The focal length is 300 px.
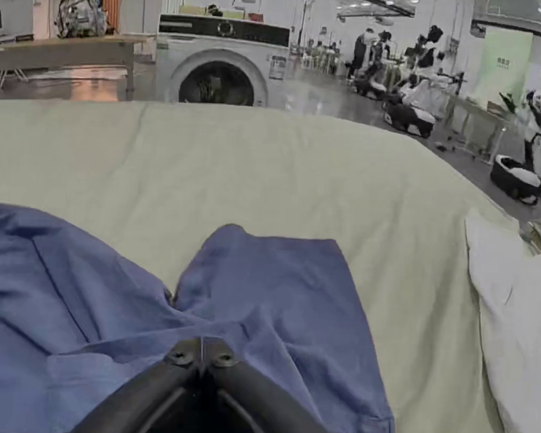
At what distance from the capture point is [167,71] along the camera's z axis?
1.164 meters

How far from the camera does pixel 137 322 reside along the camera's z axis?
0.201 m

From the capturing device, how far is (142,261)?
26.5cm

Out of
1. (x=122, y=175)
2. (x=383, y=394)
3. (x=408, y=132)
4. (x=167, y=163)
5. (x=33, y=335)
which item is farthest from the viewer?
(x=408, y=132)

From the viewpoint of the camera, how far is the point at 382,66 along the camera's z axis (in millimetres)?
5820

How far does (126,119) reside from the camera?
57.6 centimetres

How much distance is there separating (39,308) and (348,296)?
272 millimetres

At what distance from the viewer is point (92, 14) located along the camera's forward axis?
2.991ft

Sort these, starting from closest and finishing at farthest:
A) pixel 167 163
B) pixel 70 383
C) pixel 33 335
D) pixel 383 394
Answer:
1. pixel 70 383
2. pixel 33 335
3. pixel 383 394
4. pixel 167 163

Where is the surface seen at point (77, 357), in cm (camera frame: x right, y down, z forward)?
(-12.3, 9.7, 15.7)

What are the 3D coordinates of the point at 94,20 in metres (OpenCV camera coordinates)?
(-0.692, -0.836, 0.930)

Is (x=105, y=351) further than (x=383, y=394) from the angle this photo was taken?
No

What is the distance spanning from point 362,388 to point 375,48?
279.99 inches

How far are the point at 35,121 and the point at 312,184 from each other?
603 mm

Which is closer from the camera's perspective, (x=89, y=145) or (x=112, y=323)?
(x=112, y=323)

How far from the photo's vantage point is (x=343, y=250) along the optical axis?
34.9cm

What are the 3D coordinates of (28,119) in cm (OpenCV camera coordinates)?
(-53.8, -22.6, 50.4)

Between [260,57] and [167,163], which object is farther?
[260,57]

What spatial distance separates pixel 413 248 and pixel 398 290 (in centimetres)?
9.7

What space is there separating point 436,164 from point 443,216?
0.343 metres

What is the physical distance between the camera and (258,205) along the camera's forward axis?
0.390 meters

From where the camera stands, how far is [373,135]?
0.834 m

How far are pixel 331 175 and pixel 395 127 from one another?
3.895 meters
